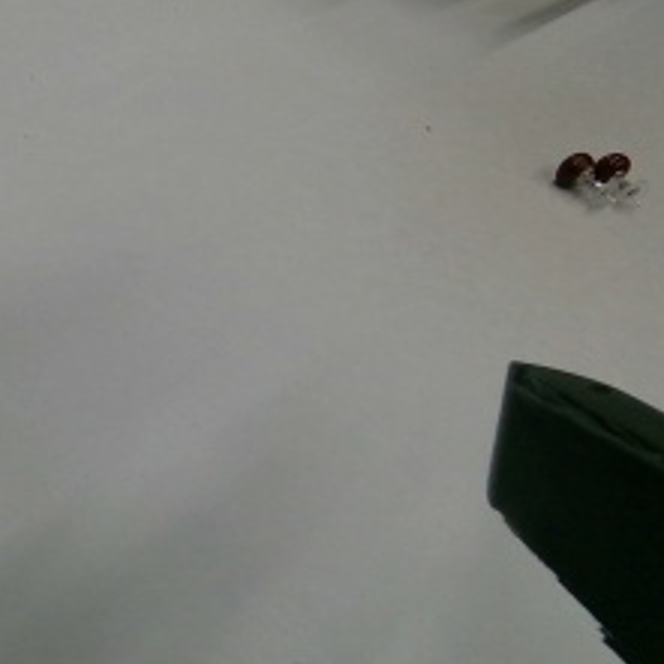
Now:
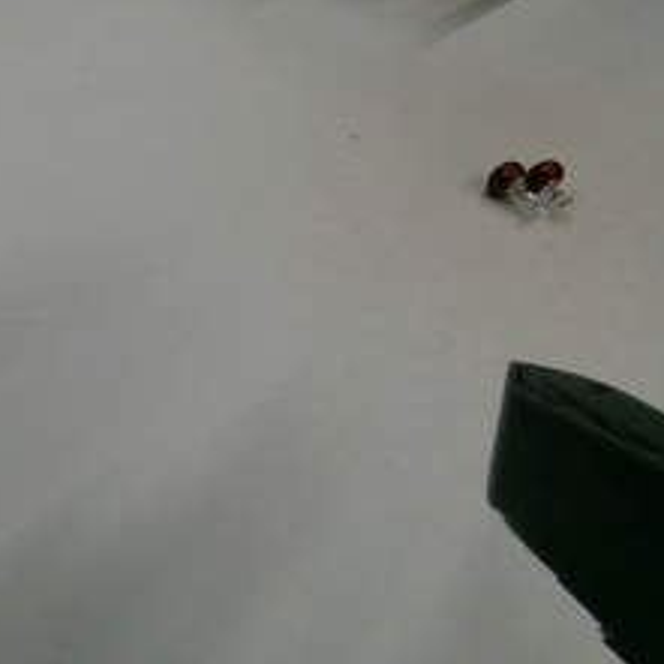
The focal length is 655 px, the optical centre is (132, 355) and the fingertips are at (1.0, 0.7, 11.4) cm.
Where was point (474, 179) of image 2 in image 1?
[544, 169]
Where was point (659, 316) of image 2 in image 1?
out of view
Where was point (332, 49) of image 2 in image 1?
[405, 48]
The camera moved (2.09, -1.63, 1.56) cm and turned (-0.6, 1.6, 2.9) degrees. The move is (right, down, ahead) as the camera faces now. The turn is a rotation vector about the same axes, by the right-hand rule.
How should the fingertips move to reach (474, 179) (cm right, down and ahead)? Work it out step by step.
Match in image 1: (544, 169)
Lens distortion: small
Corrected for the turn = (544, 169) rotated by (0.6, -1.6, -2.9) degrees = (510, 145)
Disparity in x = 510 - 474 = 36 px
Pixels from centre = 510 - 132 = 378 px
Depth = (focal length * move right - pixels from centre * move ahead) / disparity = (655 * 2.09 - 378 * 1.56) / 36 = (1368.95 - 589.68) / 36 = 779.27 / 36 = 21.6 cm
Right of the camera = (x - centre x) * depth / focal length = (474 - 132) * 21.6 / 655 = 11.3 cm
Down from the camera = (y - centre y) * depth / focal length = (179 - 355) * 21.6 / 655 = -5.8 cm
Offset = (right, down, depth) - fingertips = (11.3, -5.8, 21.6) - (1.0, 0.7, 11.4) = (10.3, -6.5, 10.2) cm
If I closed now, would that point be between the fingertips? no
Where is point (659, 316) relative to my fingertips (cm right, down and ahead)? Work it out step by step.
Match in image 1: out of view, so can't triangulate
Depth: about 17.8 cm
Right of the camera: about 14.5 cm
Down from the camera: about -1.1 cm
Offset = (right, down, depth) - fingertips = (14.5, -1.1, 17.8) - (1.0, 0.7, 11.4) = (13.5, -1.8, 6.4) cm
If I closed now, would that point be between the fingertips? no
